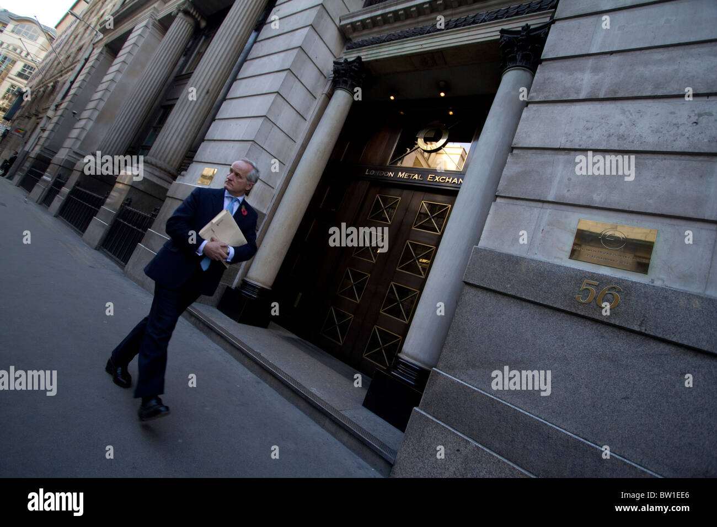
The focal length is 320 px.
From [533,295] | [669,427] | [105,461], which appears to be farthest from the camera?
[533,295]

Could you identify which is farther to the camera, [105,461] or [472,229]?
[472,229]

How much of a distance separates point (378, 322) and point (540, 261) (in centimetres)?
413

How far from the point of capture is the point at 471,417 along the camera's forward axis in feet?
10.2

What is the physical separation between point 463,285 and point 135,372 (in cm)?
357

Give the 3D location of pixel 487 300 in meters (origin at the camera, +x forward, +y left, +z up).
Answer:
(3.47, -1.39, -0.40)

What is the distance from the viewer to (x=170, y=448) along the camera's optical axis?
7.79ft

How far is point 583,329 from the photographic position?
9.82 feet

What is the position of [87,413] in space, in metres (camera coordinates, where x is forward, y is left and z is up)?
(2.41, 2.03, -1.12)

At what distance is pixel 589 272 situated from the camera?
312 cm

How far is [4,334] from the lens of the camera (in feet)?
10.0

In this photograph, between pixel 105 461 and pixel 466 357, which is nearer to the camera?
pixel 105 461

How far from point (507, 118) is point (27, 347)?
6.45m

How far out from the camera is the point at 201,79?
30.0 feet

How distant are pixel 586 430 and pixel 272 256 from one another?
5959 millimetres

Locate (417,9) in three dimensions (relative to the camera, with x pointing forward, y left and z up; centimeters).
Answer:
(710, -129, 559)

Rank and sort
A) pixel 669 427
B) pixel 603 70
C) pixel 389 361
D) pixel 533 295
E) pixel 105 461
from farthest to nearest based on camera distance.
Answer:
pixel 389 361
pixel 603 70
pixel 533 295
pixel 669 427
pixel 105 461

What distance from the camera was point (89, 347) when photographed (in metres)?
3.36

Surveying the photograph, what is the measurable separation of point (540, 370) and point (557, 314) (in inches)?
22.2

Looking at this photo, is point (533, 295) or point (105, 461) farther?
point (533, 295)

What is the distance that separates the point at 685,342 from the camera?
2.61 metres

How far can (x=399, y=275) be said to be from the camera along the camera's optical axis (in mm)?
7070

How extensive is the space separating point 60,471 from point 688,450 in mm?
4242
